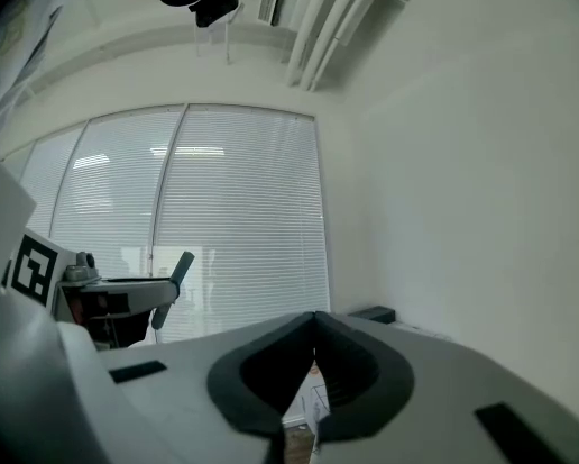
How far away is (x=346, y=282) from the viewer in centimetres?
100.5

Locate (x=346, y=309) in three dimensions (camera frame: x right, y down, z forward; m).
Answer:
(0.346, 0.492, 0.970)

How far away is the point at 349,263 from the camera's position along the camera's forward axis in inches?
40.65

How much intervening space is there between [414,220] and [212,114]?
152.4 centimetres

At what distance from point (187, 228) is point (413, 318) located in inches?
52.12

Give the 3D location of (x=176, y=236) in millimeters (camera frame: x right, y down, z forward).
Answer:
(-670, 26, 937)

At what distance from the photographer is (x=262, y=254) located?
39.37 inches

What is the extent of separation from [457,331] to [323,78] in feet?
7.352

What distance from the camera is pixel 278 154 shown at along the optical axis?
1.135 metres

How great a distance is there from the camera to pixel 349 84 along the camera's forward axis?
3.813ft

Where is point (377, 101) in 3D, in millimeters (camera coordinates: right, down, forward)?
(550, -869, 856)

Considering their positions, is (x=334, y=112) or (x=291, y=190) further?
(x=334, y=112)

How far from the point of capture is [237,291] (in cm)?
93.9

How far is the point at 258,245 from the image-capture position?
1006 millimetres

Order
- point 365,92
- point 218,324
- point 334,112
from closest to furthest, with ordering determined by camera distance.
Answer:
point 218,324
point 365,92
point 334,112

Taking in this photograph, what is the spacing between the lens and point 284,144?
3.797 feet

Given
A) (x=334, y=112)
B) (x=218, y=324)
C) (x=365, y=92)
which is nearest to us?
(x=218, y=324)

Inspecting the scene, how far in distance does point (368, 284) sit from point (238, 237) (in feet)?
2.895

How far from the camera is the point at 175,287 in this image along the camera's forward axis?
18.5cm

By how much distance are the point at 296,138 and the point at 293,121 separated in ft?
0.565

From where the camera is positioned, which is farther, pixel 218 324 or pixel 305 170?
pixel 305 170

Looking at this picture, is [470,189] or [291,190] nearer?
[470,189]

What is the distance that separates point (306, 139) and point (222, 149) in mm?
615
